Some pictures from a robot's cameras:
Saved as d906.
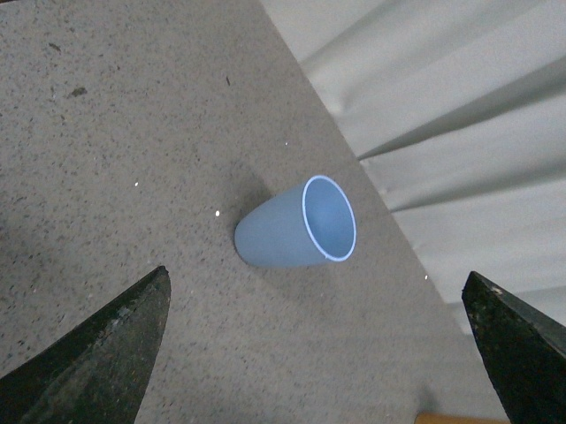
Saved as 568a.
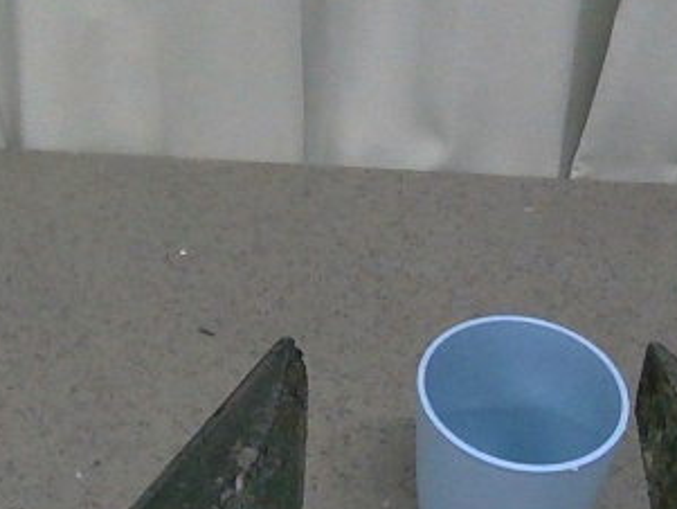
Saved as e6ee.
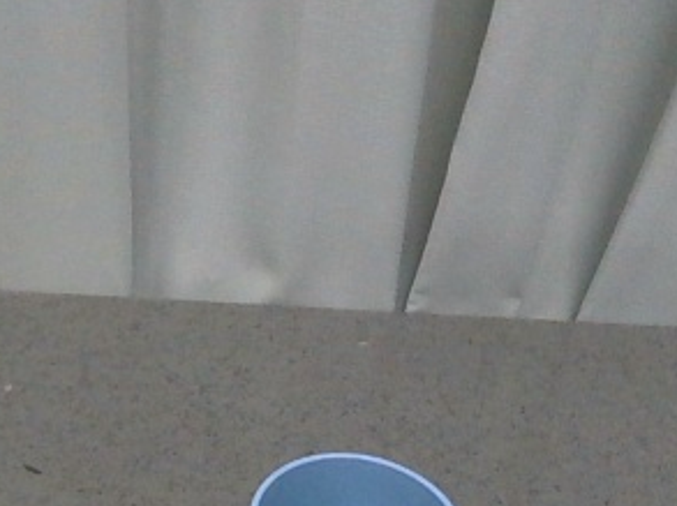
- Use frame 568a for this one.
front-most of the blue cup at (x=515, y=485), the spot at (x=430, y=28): blue cup at (x=515, y=485)
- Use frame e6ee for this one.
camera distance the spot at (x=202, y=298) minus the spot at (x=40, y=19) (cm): 10.6
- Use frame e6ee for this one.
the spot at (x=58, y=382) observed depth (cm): 55.2
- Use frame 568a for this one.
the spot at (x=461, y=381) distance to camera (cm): 37.4
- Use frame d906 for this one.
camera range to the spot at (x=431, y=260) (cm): 71.4
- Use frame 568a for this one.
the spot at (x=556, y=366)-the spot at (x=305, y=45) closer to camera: spot at (x=556, y=366)
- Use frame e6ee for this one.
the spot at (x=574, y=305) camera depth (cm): 70.6
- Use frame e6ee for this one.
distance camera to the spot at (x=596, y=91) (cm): 62.8
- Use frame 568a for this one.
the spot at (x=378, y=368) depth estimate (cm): 49.3
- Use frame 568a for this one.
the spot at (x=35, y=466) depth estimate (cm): 43.4
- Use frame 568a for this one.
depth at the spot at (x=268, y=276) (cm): 55.7
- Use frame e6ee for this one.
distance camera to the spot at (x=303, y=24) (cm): 57.4
